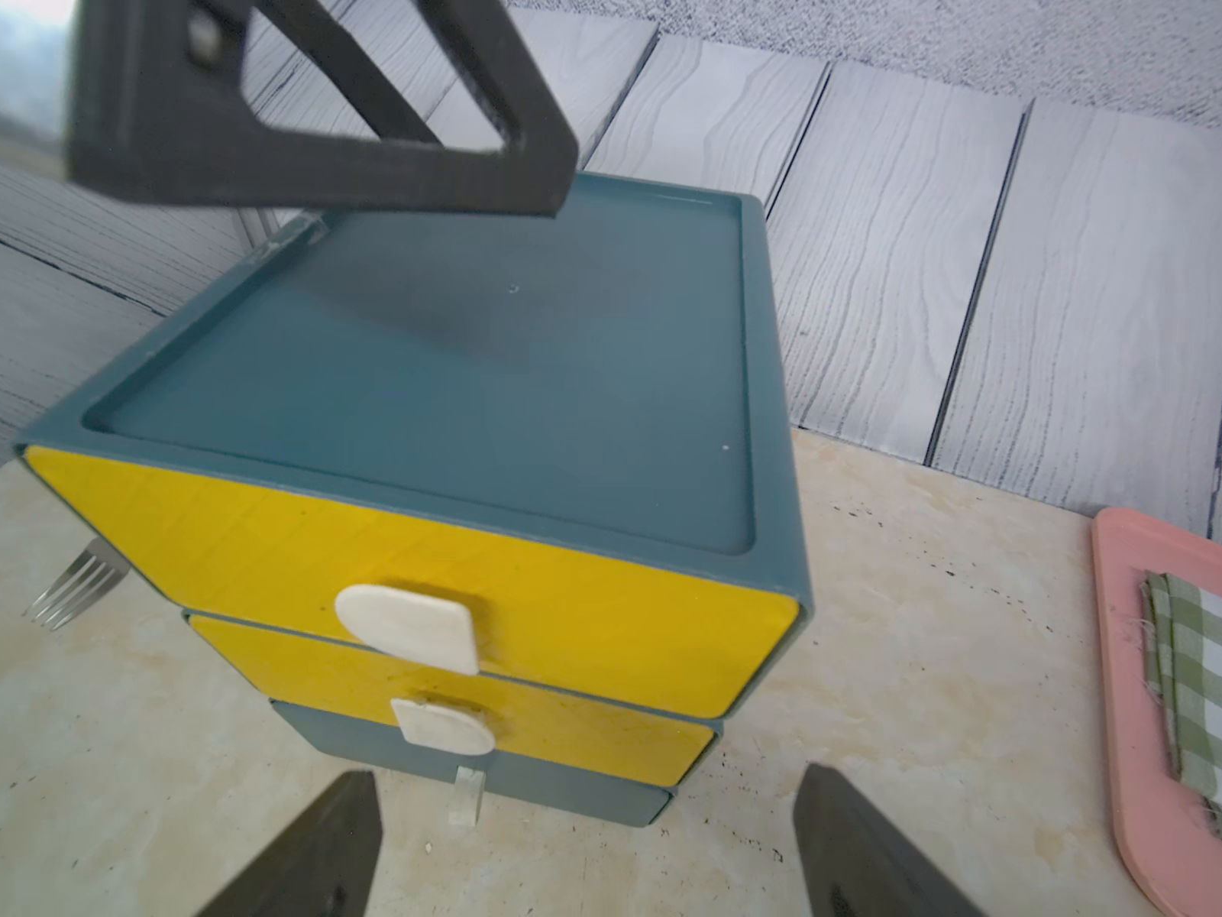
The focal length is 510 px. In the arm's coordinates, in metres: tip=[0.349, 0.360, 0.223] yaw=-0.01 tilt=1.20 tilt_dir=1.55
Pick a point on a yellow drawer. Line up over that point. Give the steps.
Yellow drawer: pixel (569, 730)
Spot straight below the gripper: (574, 910)
Offset right in the picture ~ -0.005 m
Offset up in the picture ~ 0.038 m
Picture right, in the arm's axes = (cos(yaw), sin(yaw)) = (cos(-0.01), sin(-0.01)) = (1.000, -0.010)
Picture up, in the arm's axes = (-sin(yaw), cos(yaw)) = (0.010, 1.000)
Move = offset right * picture right + offset up * picture up = -0.005 * (1.000, -0.010) + 0.038 * (0.010, 1.000) = (-0.005, 0.038) m
New position = tip + move = (0.349, 0.360) + (-0.005, 0.038) = (0.344, 0.398) m
Length of the move = sqrt((-0.005)**2 + 0.038**2) = 0.038 m
Lined up to begin with (within 0.02 m)? 0.038 >= 0.02, so no
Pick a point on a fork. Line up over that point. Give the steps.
Fork: pixel (95, 571)
Spot straight below the gripper: (574, 910)
Offset right in the picture ~ -0.317 m
Offset up in the picture ~ 0.156 m
Picture right, in the arm's axes = (cos(yaw), sin(yaw)) = (cos(-0.01), sin(-0.01)) = (1.000, -0.010)
Picture up, in the arm's axes = (-sin(yaw), cos(yaw)) = (0.010, 1.000)
Move = offset right * picture right + offset up * picture up = -0.317 * (1.000, -0.010) + 0.156 * (0.010, 1.000) = (-0.315, 0.159) m
New position = tip + move = (0.349, 0.360) + (-0.315, 0.159) = (0.034, 0.519) m
Length of the move = sqrt((-0.315)**2 + 0.159**2) = 0.353 m
Lined up to begin with (within 0.02 m)? 0.353 >= 0.02, so no
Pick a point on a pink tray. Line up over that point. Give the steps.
Pink tray: pixel (1195, 876)
Spot straight below the gripper: (574, 910)
Offset right in the picture ~ 0.336 m
Offset up in the picture ~ 0.019 m
Picture right, in the arm's axes = (cos(yaw), sin(yaw)) = (cos(-0.01), sin(-0.01)) = (1.000, -0.010)
Picture up, in the arm's axes = (-sin(yaw), cos(yaw)) = (0.010, 1.000)
Move = offset right * picture right + offset up * picture up = 0.336 * (1.000, -0.010) + 0.019 * (0.010, 1.000) = (0.336, 0.016) m
New position = tip + move = (0.349, 0.360) + (0.336, 0.016) = (0.685, 0.376) m
Length of the move = sqrt(0.336**2 + 0.016**2) = 0.336 m
Lined up to begin with (within 0.02 m)? 0.336 >= 0.02, so no
